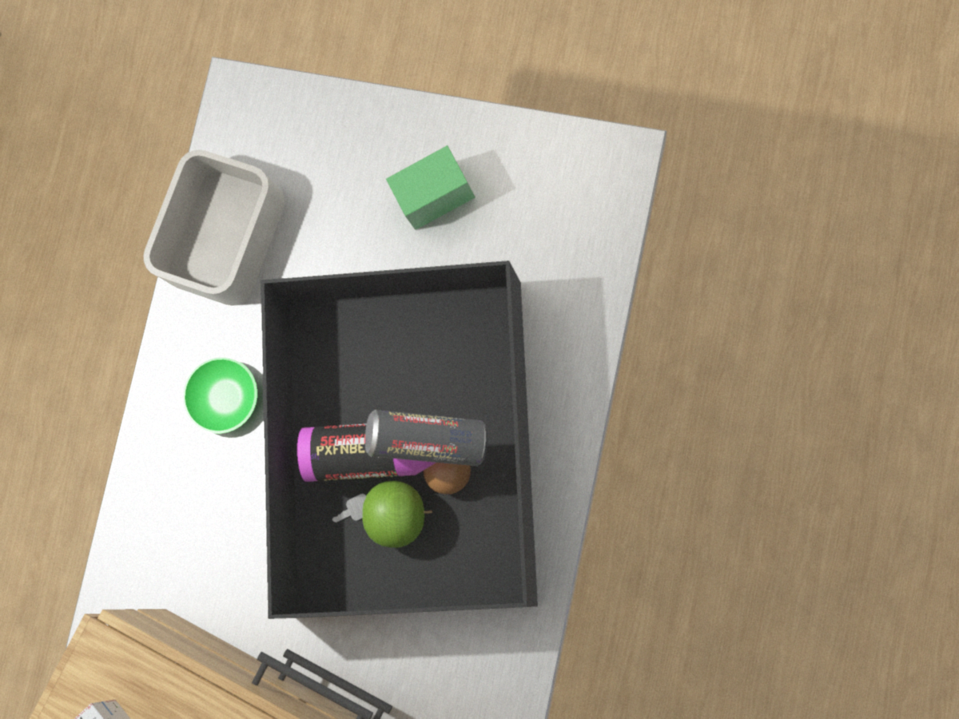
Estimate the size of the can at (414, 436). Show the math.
Real span: about 13.9 cm
Endpoints: (365, 432), (487, 443)
Apparent span = sqrt((487 - 365)^2 + (443 - 432)^2) = 122 px
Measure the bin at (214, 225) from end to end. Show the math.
Real span: about 17.5 cm
Endpoints: (190, 292), (239, 161)
Apparent span = sqrt((239 - 190)^2 + (292 - 161)^2) = 140 px
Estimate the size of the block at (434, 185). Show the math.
Real span: about 8.7 cm
Endpoints: (399, 205), (461, 171)
Apparent span = sqrt((461 - 399)^2 + (205 - 171)^2) = 71 px
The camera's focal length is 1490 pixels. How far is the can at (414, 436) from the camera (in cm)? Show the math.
Depth = focal length * real span / apparent span = 1490 * 13.9 / 122 = 169.8 cm
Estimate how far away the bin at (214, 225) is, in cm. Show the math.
Depth = focal length * real span / apparent span = 1490 * 17.5 / 140 = 186.2 cm
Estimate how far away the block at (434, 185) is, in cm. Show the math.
Depth = focal length * real span / apparent span = 1490 * 8.7 / 71 = 182.6 cm
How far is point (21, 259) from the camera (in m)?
2.909
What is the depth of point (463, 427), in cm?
170.2
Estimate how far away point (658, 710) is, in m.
2.603
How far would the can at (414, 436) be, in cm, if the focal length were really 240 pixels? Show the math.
Depth = focal length * real span / apparent span = 240 * 13.9 / 122 = 27.3 cm
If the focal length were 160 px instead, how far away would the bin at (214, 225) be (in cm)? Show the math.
Depth = focal length * real span / apparent span = 160 * 17.5 / 140 = 20.0 cm
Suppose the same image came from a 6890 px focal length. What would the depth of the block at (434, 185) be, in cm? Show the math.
Depth = focal length * real span / apparent span = 6890 * 8.7 / 71 = 844.3 cm
